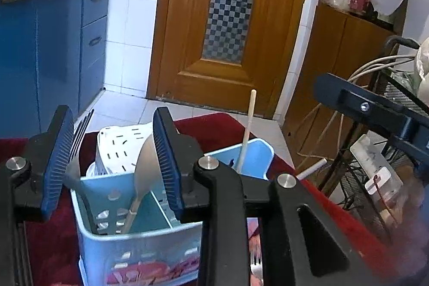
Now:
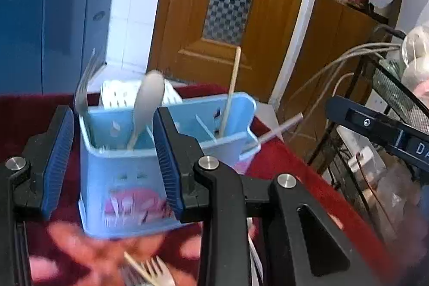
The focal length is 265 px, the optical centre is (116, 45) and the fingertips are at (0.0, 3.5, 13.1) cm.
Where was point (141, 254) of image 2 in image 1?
out of view
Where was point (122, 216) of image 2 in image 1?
[127, 284]
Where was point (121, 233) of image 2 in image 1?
out of view
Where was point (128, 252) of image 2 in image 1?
out of view
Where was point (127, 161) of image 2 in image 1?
[130, 241]
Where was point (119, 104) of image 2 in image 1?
[118, 155]
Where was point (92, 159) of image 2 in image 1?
[89, 242]
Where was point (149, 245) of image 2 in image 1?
out of view
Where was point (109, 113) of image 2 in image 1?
[105, 179]
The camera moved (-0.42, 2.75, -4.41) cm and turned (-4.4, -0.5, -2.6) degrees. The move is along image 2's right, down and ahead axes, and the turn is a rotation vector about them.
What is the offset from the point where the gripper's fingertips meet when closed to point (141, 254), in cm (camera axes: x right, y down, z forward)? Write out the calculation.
In image 1: out of view, so can't triangulate
Depth by eye ~ 21.4 cm
Right of the camera ~ 2.6 cm
Down from the camera ~ 22.1 cm
From the fingertips = (right, down, depth) - fingertips = (2.6, 22.1, 21.4) - (0.0, 3.5, 13.1) = (2.6, 18.6, 8.3) cm
Is that point where the fingertips would close? no
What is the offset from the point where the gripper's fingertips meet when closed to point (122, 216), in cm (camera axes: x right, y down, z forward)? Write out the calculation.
In image 1: (127, 284)
Lens distortion: too large to triangulate
Depth by eye ~ 21.9 cm
Right of the camera ~ 0.6 cm
Down from the camera ~ 16.7 cm
From the fingertips = (right, down, depth) - fingertips = (0.6, 16.7, 21.9) - (0.0, 3.5, 13.1) = (0.6, 13.2, 8.8) cm
Is that point where the fingertips would close? no
